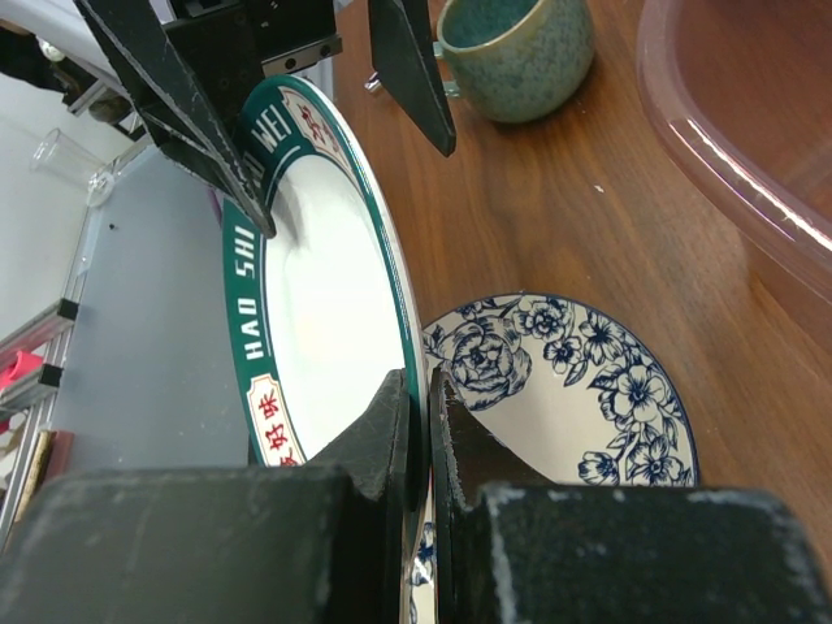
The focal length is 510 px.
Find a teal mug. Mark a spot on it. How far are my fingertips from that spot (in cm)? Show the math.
Where the fingertips would meet: at (421, 381), depth ~ 14.9 cm
Teal mug: at (518, 55), depth ~ 33.9 cm
Ahead = object depth - fingertip depth = 33.9 - 14.9 = 19.0 cm
Right of the fingertips ~ 6.3 cm
Down from the fingertips ~ -19.5 cm
Total distance = sqrt(ahead**2 + right**2 + down**2) = sqrt(19.0**2 + 6.3**2 + (-19.5)**2) = 27.9 cm
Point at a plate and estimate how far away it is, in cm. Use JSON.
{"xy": [319, 295], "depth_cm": 21.8}
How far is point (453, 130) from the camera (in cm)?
23.4
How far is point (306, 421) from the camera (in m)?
0.231
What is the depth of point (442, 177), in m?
0.440
